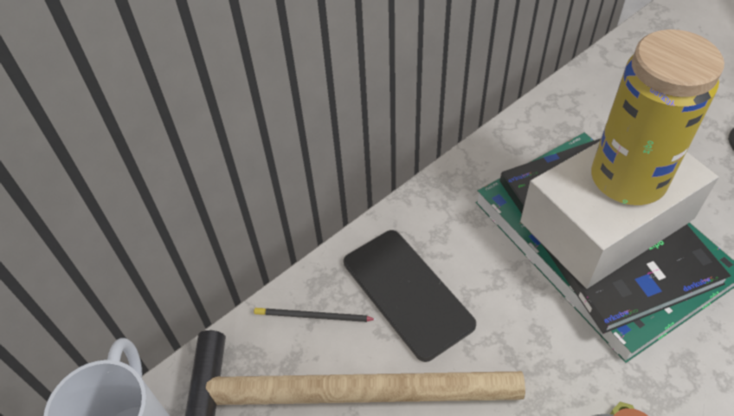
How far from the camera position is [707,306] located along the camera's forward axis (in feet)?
2.180

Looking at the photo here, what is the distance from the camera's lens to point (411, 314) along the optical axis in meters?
0.664

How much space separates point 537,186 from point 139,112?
386 millimetres

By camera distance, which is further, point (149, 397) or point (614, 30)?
point (614, 30)

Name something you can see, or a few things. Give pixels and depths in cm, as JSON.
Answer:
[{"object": "mug", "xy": [106, 388], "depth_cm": 58.0}, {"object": "phone", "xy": [409, 295], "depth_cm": 67.7}]

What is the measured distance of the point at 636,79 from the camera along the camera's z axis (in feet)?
1.717

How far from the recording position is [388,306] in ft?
2.199

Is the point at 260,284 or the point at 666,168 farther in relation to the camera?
the point at 260,284

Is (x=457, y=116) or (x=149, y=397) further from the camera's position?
(x=457, y=116)

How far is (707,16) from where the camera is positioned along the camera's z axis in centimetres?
93.6

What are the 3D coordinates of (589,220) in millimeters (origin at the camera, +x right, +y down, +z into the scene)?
(199, 11, 605)

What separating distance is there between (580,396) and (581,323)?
0.075 metres

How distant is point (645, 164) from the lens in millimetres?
564

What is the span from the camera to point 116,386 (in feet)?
1.910

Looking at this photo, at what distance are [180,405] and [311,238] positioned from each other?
0.418 m

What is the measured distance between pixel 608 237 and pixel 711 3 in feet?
1.803

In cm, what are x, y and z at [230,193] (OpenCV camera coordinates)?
(-16.5, -1.7, 81.8)

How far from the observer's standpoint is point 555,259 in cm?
67.3
